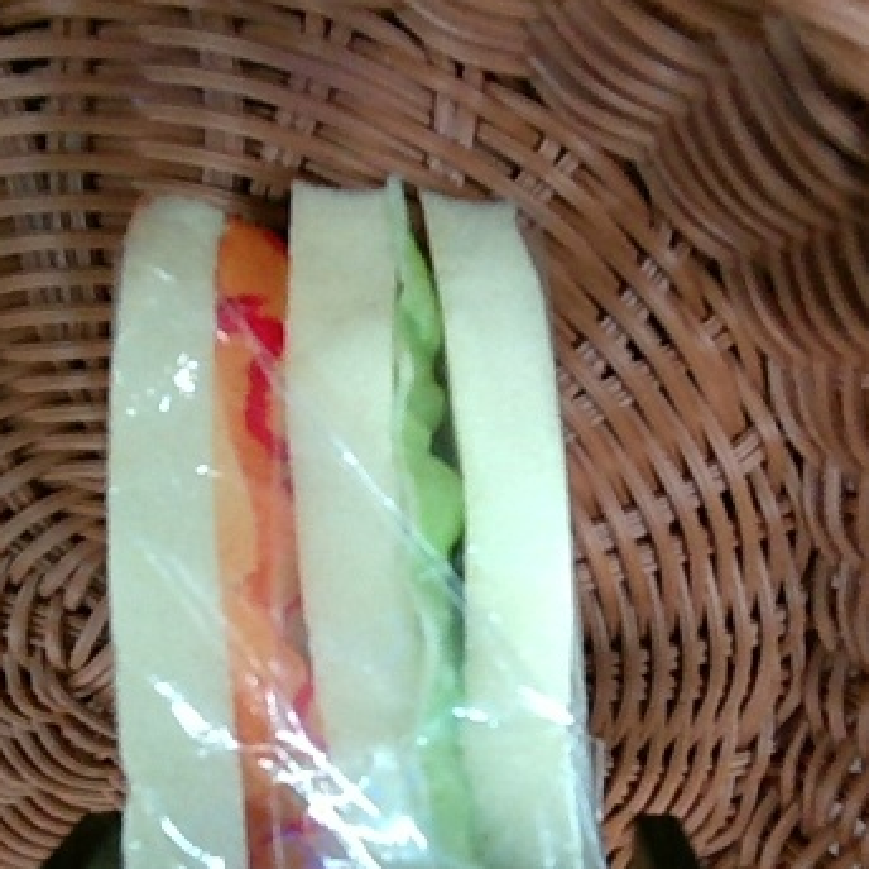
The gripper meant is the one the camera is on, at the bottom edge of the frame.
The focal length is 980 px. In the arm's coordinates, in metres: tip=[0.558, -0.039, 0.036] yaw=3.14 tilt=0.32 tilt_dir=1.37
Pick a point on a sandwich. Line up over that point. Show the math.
Sandwich: at (342, 665)
Where the gripper would land: (403, 751)
Error right in the image ≈ 0.003 m
Error up in the image ≈ 0.062 m
Image right, in the arm's axes = (cos(yaw), sin(yaw)) = (cos(3.14), sin(3.14)) = (-1.000, 0.002)
Image up, in the arm's axes = (-sin(yaw), cos(yaw)) = (-0.002, -1.000)
Move = error right × image right + error up × image up = 0.003 × (-1.000, 0.002) + 0.062 × (-0.002, -1.000) = (-0.003, -0.062) m
New position = tip + move = (0.558, -0.039) + (-0.003, -0.062) = (0.555, -0.101) m
Distance to move = √((-0.003)² + (-0.062)²) = 0.062 m
Lined up before the move (within 0.02 m)? 0.062 ≥ 0.02, so no
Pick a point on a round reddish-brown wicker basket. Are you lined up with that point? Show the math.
Round reddish-brown wicker basket: at (860, 413)
Where the gripper would land: (403, 751)
Error right in the image ≈ 0.067 m
Error up in the image ≈ 0.073 m
Image right, in the arm's axes = (cos(yaw), sin(yaw)) = (cos(3.14), sin(3.14)) = (-1.000, 0.002)
Image up, in the arm's axes = (-sin(yaw), cos(yaw)) = (-0.002, -1.000)
Move = error right × image right + error up × image up = 0.067 × (-1.000, 0.002) + 0.073 × (-0.002, -1.000) = (-0.067, -0.073) m
New position = tip + move = (0.558, -0.039) + (-0.067, -0.073) = (0.491, -0.112) m
Distance to move = √((-0.067)² + (-0.073)²) = 0.099 m
Lined up (within 0.02 m)? 0.099 ≥ 0.02, so no
